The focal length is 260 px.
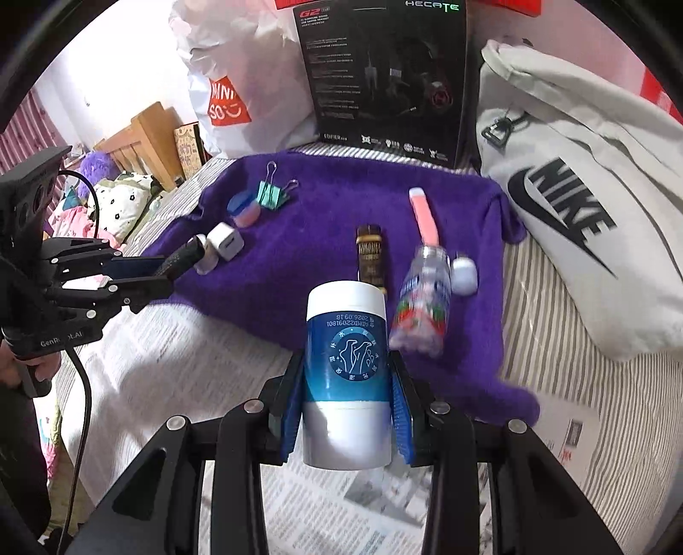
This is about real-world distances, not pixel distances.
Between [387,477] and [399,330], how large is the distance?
0.340ft

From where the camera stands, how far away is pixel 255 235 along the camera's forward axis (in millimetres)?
272

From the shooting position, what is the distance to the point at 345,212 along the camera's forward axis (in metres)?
0.27

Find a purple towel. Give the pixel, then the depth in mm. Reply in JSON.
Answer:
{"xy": [325, 252], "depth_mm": 245}

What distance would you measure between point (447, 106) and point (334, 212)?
18.8 cm

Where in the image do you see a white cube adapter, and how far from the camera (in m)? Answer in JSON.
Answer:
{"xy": [225, 241], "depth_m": 0.243}

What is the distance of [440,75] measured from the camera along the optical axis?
0.20m

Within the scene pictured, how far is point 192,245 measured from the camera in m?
0.17

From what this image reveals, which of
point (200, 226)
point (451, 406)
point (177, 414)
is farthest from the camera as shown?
point (200, 226)

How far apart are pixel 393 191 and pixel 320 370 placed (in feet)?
0.77

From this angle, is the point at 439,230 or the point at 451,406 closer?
the point at 451,406

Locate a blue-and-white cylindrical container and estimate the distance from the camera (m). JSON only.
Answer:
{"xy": [347, 376], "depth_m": 0.092}

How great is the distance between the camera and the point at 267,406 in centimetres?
7.7

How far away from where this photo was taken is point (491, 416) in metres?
0.14

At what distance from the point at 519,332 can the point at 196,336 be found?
293mm

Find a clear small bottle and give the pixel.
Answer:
(423, 312)

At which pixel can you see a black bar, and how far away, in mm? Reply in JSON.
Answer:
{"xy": [182, 258], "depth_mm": 165}

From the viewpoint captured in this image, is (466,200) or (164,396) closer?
(164,396)

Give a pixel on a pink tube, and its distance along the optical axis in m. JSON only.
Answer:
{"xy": [425, 218], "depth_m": 0.237}

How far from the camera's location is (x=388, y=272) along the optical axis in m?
0.22

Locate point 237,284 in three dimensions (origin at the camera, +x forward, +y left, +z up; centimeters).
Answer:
(23.9, 10.6, 0.6)

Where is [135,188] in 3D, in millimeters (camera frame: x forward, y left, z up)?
(777, 895, 432)

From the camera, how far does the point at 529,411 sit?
0.419 feet
